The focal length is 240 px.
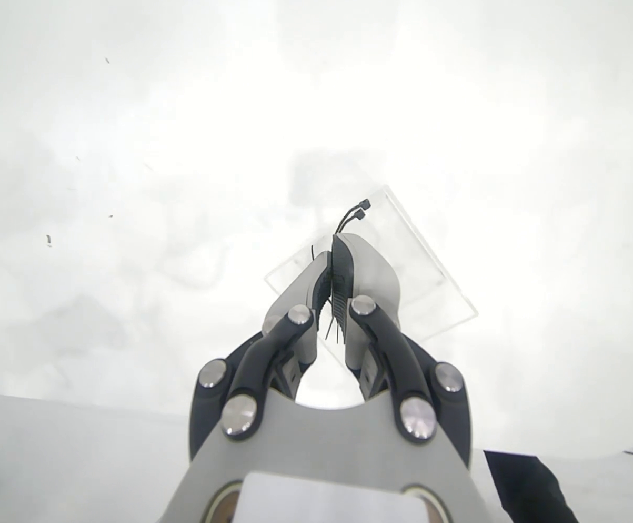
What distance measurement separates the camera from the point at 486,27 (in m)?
0.114

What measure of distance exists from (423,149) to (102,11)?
22.5 cm

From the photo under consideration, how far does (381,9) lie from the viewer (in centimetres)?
12.0

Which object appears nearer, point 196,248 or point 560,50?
point 560,50

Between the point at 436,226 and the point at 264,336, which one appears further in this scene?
the point at 436,226

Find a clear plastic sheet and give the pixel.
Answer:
(426,274)

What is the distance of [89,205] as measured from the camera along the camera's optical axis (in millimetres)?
208

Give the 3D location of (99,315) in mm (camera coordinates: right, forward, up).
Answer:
(-218, 256, -53)

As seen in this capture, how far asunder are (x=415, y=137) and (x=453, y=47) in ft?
0.157

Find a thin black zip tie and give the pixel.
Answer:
(360, 213)

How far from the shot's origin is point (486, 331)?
182 millimetres

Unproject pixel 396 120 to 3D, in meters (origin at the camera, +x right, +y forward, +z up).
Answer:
(0.051, 0.140, 0.090)

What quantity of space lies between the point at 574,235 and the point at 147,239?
0.324 m

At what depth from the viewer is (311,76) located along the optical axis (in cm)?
14.0

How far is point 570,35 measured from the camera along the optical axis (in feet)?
0.353

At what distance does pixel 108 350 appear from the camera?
10.77 inches

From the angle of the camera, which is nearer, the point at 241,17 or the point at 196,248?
the point at 241,17

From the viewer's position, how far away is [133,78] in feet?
0.530

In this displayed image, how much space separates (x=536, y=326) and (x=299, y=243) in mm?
193
